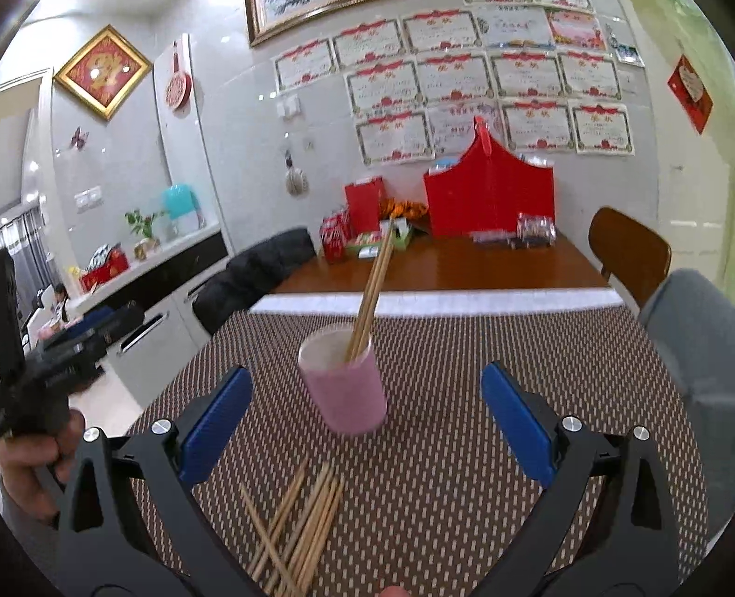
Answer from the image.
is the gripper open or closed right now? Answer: the gripper is open.
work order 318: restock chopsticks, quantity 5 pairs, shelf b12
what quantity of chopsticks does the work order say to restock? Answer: the work order says to restock 5 pairs of chopsticks.
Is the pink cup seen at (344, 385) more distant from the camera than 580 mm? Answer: No
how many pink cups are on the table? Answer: just one
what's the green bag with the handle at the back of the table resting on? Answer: the bag with the handle is actually red, and it's resting on the brown wooden tabletop.
